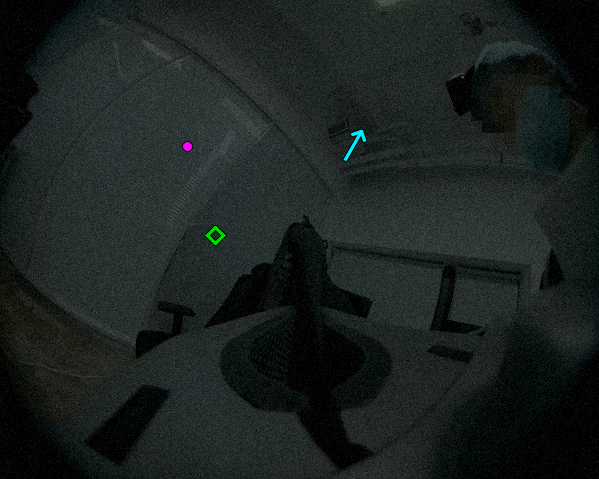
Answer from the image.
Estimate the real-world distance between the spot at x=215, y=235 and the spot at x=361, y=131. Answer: 255.4 cm
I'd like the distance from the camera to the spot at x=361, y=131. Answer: 187.8 cm
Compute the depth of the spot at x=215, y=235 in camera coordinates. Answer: 105.7 cm
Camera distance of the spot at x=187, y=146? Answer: 81.3 cm
